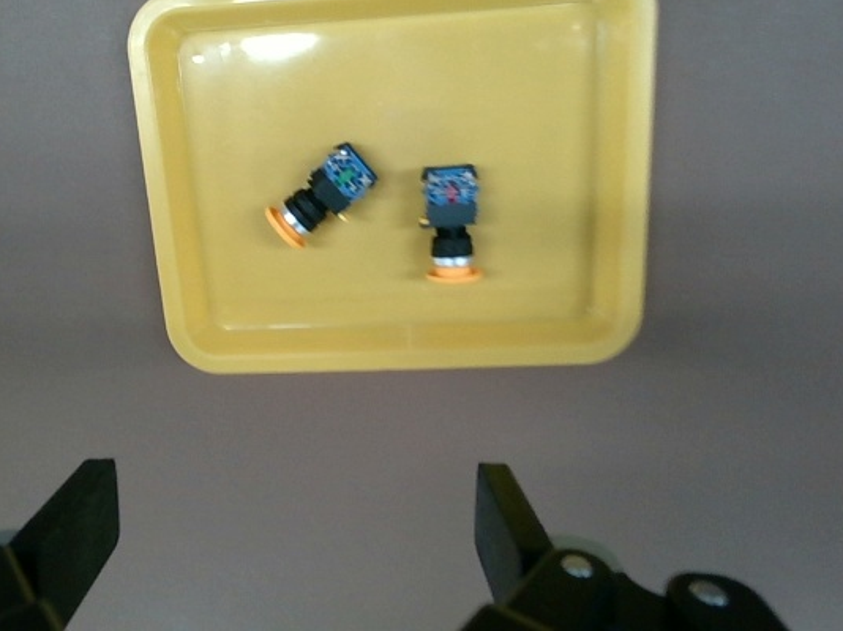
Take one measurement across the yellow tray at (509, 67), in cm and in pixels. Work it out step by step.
Actual size ~ 33.4 cm
Opposite edges: (147, 189), (649, 154)
Size in pixels = sqrt((649 - 147)**2 + (189 - 154)**2) = 503 px
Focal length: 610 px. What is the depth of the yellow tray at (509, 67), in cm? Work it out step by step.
Depth = focal length * actual size / size in pixels = 610 * 33.4 / 503 = 40.5 cm
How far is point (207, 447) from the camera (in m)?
0.494
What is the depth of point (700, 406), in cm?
44.7
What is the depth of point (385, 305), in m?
0.454
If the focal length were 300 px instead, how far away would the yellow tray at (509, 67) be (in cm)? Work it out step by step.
Depth = focal length * actual size / size in pixels = 300 * 33.4 / 503 = 19.9 cm
